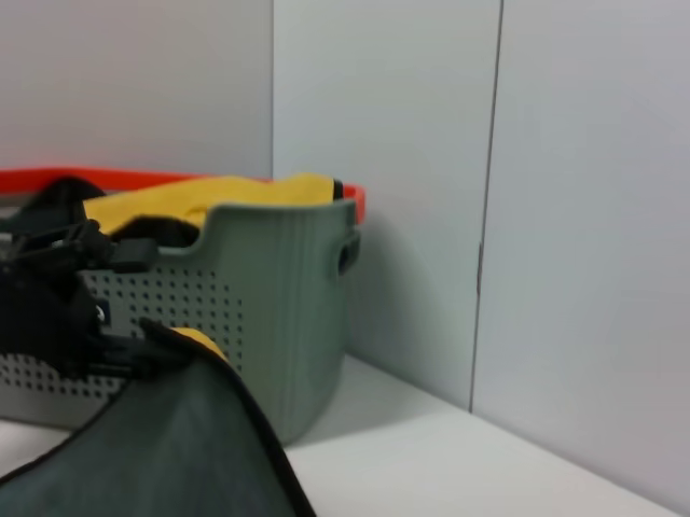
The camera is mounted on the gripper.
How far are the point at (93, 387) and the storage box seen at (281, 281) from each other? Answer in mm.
173 mm
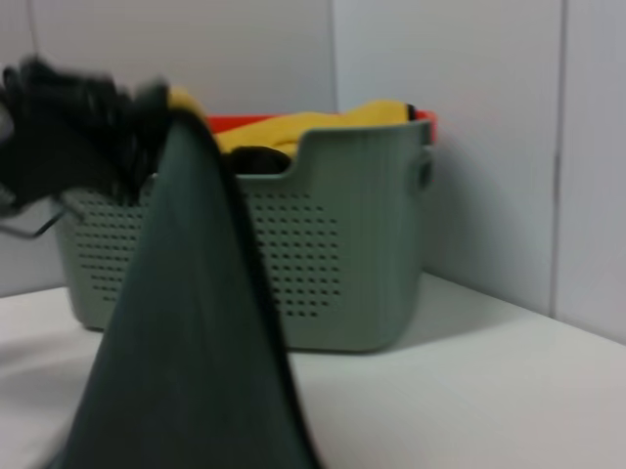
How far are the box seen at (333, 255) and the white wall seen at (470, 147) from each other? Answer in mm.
242 mm
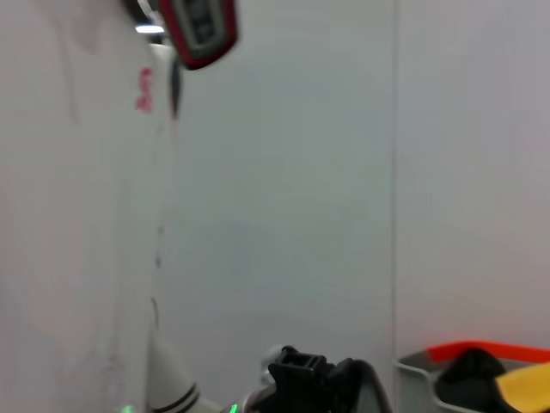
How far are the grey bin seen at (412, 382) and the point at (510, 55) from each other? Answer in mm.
571 mm
